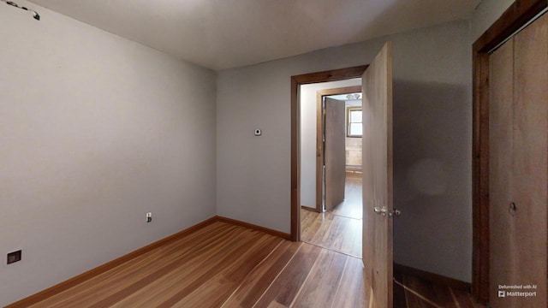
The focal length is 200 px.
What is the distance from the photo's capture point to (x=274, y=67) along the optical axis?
8.85ft

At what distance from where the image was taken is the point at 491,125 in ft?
4.90

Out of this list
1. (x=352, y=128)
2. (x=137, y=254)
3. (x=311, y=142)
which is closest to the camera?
(x=137, y=254)

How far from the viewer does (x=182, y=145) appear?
2770 mm

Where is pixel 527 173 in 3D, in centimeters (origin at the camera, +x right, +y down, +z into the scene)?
(144, 11, 115)

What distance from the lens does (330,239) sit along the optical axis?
2.68m

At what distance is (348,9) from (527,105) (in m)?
1.30

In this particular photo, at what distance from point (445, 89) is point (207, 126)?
2845 mm

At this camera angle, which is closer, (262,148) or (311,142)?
(262,148)

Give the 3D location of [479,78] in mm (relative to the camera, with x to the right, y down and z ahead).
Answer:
(1578, -583, 1565)

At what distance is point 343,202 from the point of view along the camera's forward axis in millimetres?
4246

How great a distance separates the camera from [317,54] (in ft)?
7.87

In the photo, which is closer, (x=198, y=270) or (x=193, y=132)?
(x=198, y=270)

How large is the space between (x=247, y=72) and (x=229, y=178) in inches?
63.4

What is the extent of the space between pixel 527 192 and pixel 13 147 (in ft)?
11.2

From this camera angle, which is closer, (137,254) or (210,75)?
(137,254)

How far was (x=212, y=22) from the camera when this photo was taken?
1.81 m

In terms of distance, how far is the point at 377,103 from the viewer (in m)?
1.57

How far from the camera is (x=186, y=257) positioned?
2.27 meters

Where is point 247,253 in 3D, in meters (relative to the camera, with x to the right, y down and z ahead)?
(-0.31, 1.15, 2.34)

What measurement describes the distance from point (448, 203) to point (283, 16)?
215 cm

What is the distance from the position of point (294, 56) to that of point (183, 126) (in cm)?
173

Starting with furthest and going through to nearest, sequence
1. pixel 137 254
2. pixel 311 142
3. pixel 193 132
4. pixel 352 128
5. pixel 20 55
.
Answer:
1. pixel 352 128
2. pixel 311 142
3. pixel 193 132
4. pixel 137 254
5. pixel 20 55
